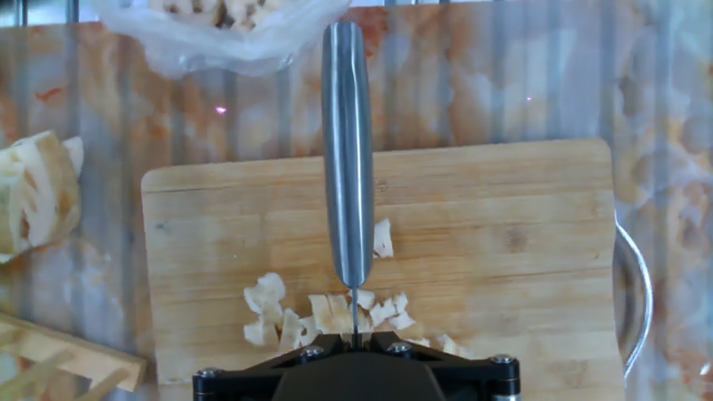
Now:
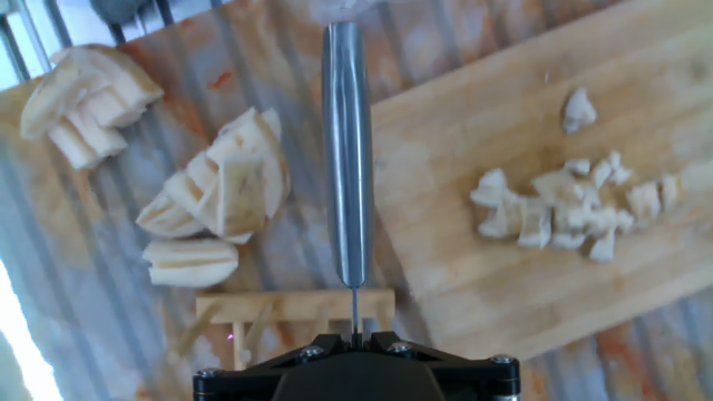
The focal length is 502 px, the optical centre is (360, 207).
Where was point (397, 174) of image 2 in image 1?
[180, 243]
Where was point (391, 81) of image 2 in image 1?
[215, 149]
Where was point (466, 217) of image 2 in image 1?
[236, 313]
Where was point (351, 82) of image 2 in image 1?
moved
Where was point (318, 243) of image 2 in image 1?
[88, 286]
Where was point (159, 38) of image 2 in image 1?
[7, 35]
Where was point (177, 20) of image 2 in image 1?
[30, 24]
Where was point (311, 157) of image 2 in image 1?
[110, 197]
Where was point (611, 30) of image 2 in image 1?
[437, 172]
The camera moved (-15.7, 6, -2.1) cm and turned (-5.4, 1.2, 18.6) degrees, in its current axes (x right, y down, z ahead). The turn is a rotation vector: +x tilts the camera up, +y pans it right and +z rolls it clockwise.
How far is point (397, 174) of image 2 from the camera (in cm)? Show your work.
In image 1: (180, 243)
Lens distortion: small
Corrected for the turn = (180, 243) rotated by (5.4, -1.2, -18.6) degrees = (183, 254)
Parallax in x = 183 - 397 = -214 px
Pixels from centre = 183 - 360 = -177 px
Depth = (focal length · move right - pixels from centre · move ahead) / parallax = (502 · (-15.7) - (-177) · (-2.1)) / (-214) = (-7881.4 - 371.7) / (-214) = -8253.1 / (-214) = 38.6 cm
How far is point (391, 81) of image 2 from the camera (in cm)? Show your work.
In image 1: (215, 149)
Lens distortion: small
Corrected for the turn = (215, 149) rotated by (5.4, -1.2, -18.6) degrees = (183, 153)
Parallax in x = 183 - 391 = -208 px
Pixels from centre = 183 - 360 = -177 px
Depth = (focal length · move right - pixels from centre · move ahead) / parallax = (502 · (-15.7) - (-177) · (-2.1)) / (-208) = (-7881.4 - 371.7) / (-208) = -8253.1 / (-208) = 39.7 cm
